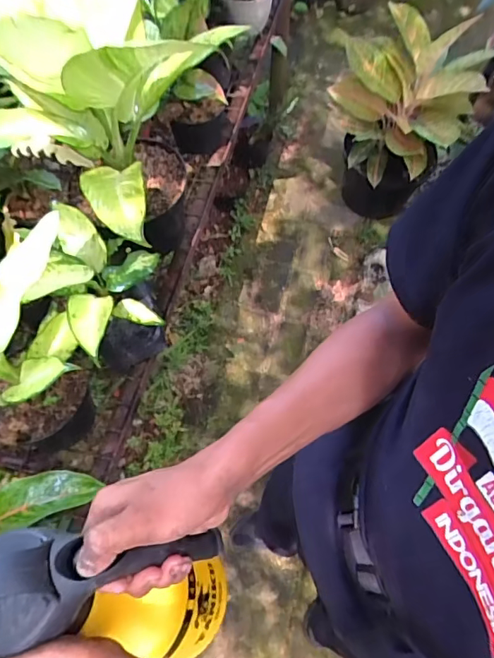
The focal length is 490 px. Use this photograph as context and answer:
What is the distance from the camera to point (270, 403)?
0.38 m

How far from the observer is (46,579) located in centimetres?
28.7

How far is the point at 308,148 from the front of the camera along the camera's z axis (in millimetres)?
2135

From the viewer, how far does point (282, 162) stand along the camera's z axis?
2.08 m

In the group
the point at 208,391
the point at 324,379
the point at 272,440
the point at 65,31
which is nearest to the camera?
the point at 272,440

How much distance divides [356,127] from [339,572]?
1.54 metres

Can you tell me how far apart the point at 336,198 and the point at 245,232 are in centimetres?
44.5

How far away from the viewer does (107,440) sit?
0.85 meters

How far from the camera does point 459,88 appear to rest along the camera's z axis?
148.4cm

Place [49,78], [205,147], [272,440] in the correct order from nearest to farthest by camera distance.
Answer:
[272,440] → [49,78] → [205,147]

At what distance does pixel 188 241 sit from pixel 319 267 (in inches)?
33.11

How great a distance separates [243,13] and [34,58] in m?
1.00

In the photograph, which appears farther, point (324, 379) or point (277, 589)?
point (277, 589)

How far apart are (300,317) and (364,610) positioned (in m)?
1.31

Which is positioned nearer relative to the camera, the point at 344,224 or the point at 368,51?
the point at 368,51

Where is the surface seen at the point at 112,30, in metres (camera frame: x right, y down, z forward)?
(-0.248, -0.550, 0.917)

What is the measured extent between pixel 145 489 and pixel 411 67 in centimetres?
172.5

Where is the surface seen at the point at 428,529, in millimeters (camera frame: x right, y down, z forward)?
(122, 135, 323)

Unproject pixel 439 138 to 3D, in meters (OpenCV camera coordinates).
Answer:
(0.578, -0.571, 1.468)

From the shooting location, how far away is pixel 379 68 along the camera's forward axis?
159.4 centimetres

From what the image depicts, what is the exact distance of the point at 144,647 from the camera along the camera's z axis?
0.39m

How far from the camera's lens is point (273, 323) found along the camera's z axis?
1656mm

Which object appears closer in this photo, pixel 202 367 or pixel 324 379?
pixel 324 379
